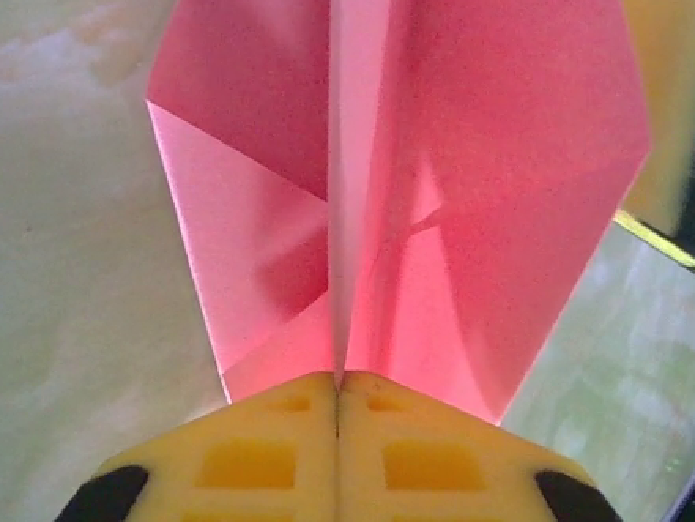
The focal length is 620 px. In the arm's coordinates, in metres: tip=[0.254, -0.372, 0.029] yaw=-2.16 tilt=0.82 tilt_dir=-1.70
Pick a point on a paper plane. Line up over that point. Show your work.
Paper plane: pixel (426, 109)
Going straight down, the gripper lands at: (282, 335)
Error right in the picture ~ 0.024 m
Error up in the picture ~ 0.039 m
Picture right, in the arm's axes = (cos(yaw), sin(yaw)) = (cos(-2.16), sin(-2.16)) = (-0.556, -0.831)
Picture up, in the arm's axes = (-sin(yaw), cos(yaw)) = (0.831, -0.556)
Move = error right * picture right + error up * picture up = 0.024 * (-0.556, -0.831) + 0.039 * (0.831, -0.556) = (0.019, -0.042) m
Goal = tip + move = (0.254, -0.372) + (0.019, -0.042) = (0.273, -0.414) m
Length of the move = sqrt(0.019**2 + (-0.042)**2) = 0.046 m
Lined up before the move (within 0.02 m)? 0.046 >= 0.02, so no
